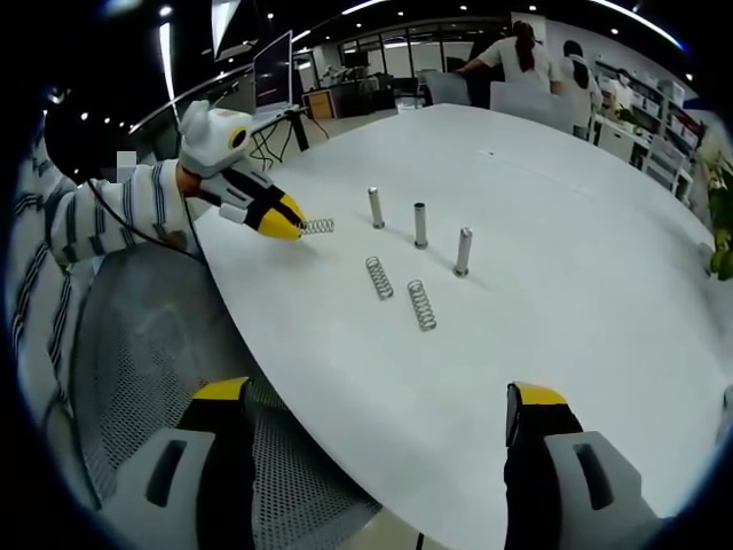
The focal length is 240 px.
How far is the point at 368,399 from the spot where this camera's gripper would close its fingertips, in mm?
74

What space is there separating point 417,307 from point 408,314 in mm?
12

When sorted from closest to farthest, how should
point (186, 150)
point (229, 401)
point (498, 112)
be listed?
point (229, 401) < point (186, 150) < point (498, 112)

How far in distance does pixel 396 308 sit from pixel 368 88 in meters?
5.491

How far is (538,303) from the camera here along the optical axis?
0.709ft

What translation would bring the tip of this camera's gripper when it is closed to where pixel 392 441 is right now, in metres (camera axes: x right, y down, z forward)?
(0.009, 0.065, 0.036)

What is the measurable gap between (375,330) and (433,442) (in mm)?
118

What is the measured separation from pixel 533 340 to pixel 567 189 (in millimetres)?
369

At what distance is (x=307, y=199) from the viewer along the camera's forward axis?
42.2 centimetres

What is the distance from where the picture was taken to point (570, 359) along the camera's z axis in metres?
0.170

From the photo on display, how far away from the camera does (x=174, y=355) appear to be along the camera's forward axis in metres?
0.184

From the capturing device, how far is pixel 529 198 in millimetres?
336

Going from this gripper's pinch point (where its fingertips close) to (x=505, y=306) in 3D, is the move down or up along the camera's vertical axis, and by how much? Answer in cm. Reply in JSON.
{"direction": "up", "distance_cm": 3.5}

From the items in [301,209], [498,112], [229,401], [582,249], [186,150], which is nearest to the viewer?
[229,401]

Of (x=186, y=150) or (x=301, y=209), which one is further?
(x=301, y=209)

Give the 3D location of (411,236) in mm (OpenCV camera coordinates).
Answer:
(46, -57, 310)

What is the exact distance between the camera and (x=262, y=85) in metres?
0.556

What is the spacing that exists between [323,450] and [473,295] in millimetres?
208

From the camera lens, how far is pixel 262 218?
0.236 metres

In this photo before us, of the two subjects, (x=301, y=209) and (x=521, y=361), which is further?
(x=301, y=209)

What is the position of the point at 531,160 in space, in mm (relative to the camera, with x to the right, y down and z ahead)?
(367, -281, 435)

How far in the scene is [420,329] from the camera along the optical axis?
0.223m

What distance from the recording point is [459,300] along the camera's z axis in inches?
9.31

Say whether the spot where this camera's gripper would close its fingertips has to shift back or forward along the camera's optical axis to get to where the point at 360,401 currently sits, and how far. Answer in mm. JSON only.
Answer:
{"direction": "forward", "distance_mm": 62}

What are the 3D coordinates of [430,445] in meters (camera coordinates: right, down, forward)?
(0.042, 0.128, 0.154)

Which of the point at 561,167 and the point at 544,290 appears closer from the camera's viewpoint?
the point at 544,290

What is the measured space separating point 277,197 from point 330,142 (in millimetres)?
516
